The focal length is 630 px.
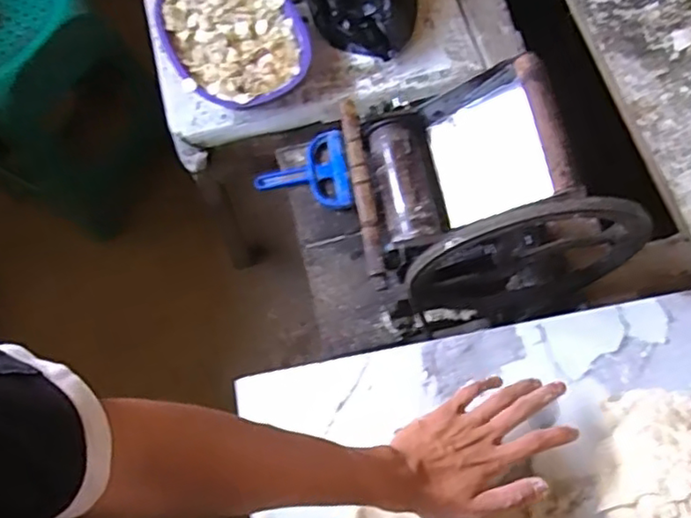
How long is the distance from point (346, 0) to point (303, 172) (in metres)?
0.300

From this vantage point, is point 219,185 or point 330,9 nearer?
point 330,9

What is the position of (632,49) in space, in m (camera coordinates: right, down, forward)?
(0.490, -0.357, 1.063)

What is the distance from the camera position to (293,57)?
3.419ft

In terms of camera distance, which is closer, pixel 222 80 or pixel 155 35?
pixel 222 80

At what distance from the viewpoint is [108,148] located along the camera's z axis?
5.257 ft

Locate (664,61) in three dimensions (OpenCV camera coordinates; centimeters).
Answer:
(54.0, -33.5, 105.2)

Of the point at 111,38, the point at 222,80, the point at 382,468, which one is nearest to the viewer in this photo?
the point at 382,468

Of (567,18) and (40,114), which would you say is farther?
(40,114)

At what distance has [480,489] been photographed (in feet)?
1.731

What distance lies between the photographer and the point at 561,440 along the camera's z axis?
529 mm

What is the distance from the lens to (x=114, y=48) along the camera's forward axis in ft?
4.625

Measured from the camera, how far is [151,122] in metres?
1.550

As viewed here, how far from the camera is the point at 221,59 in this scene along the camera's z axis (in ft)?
3.377

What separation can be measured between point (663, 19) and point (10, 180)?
5.046 ft

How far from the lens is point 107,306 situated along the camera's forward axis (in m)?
1.768

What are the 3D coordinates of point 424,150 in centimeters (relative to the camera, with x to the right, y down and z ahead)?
(9.5, -13.0, 75.4)

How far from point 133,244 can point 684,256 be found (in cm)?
133.5

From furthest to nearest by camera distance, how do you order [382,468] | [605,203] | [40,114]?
[40,114]
[605,203]
[382,468]

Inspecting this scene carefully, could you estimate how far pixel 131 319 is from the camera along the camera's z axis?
1761 millimetres

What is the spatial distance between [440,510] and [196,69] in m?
0.805

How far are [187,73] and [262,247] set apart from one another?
2.058ft

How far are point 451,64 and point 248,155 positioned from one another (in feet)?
1.292
